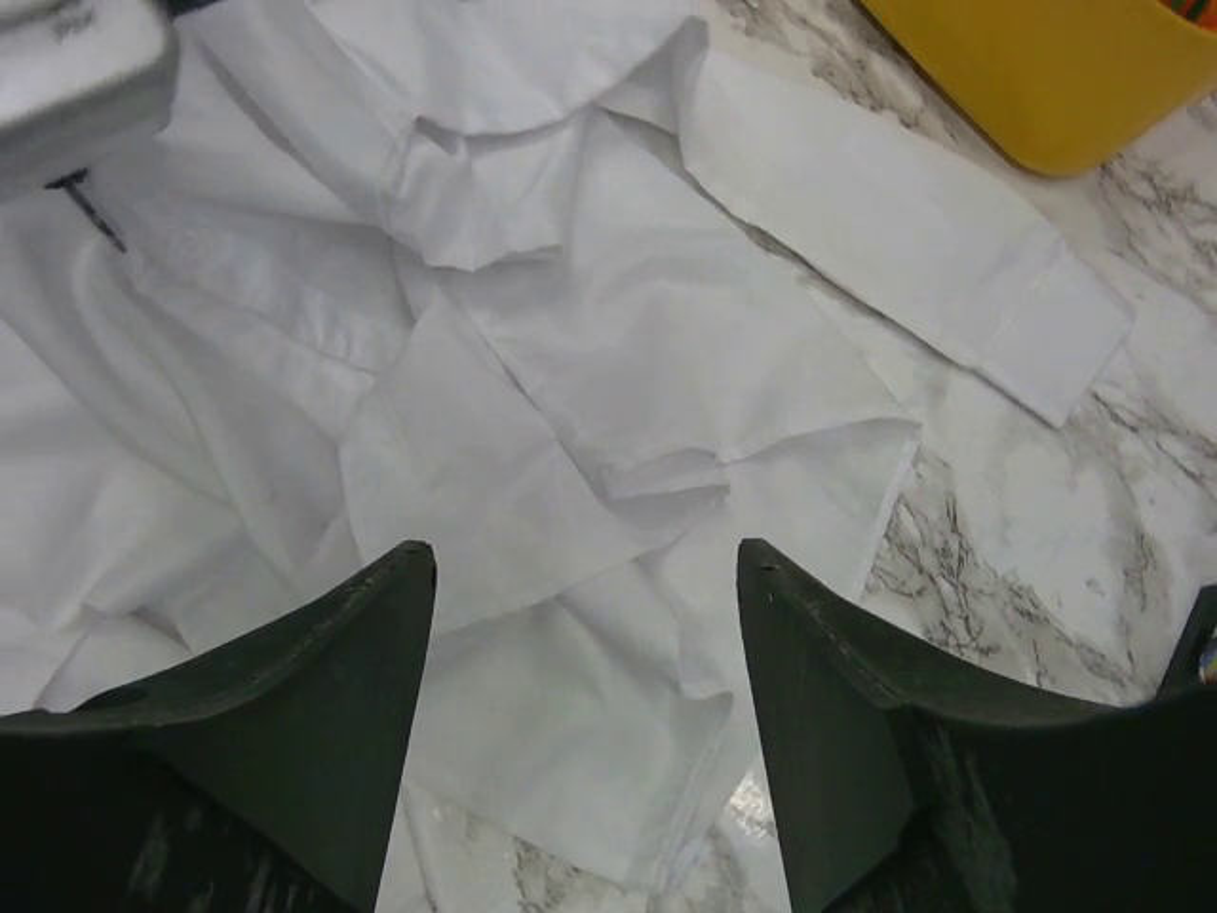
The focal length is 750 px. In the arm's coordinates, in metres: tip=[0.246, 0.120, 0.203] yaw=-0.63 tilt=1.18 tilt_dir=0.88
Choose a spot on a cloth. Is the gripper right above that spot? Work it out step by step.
Cloth: pixel (415, 303)
Where the gripper would land: (544, 630)
Offset right in the image: about -0.059 m
Offset up in the image: about 0.137 m
Image right, in the arm's axes = (cos(yaw), sin(yaw)) = (cos(-0.63), sin(-0.63)) = (0.808, -0.589)
Image up, in the arm's axes = (-sin(yaw), cos(yaw)) = (0.589, 0.808)
Move = offset right * image right + offset up * image up = -0.059 * (0.808, -0.589) + 0.137 * (0.589, 0.808) = (0.033, 0.145) m
Goal = tip + move = (0.246, 0.120) + (0.033, 0.145) = (0.279, 0.265) m
Length of the move = sqrt(0.033^2 + 0.145^2) = 0.149 m
Lined up (within 0.02 m)? 0.149 >= 0.02, so no
